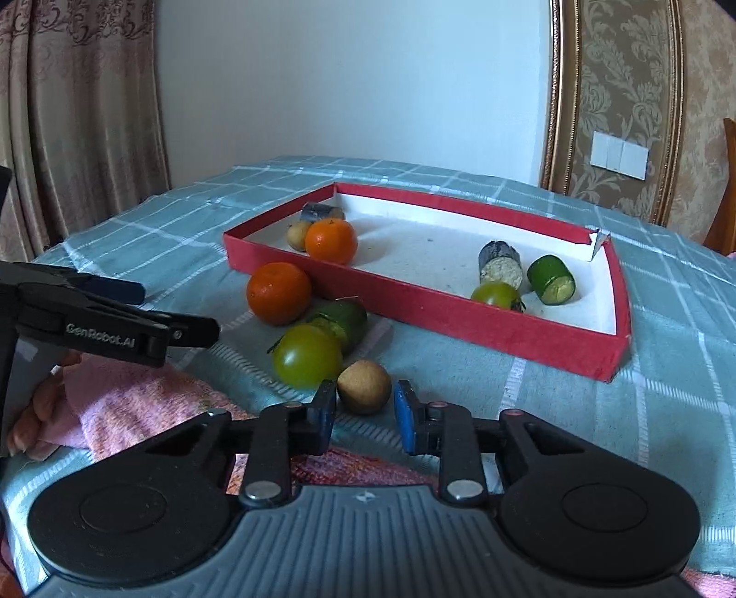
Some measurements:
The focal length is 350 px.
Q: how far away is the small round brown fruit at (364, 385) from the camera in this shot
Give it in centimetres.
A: about 14.0 cm
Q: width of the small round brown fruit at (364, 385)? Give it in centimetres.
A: about 2.3 cm
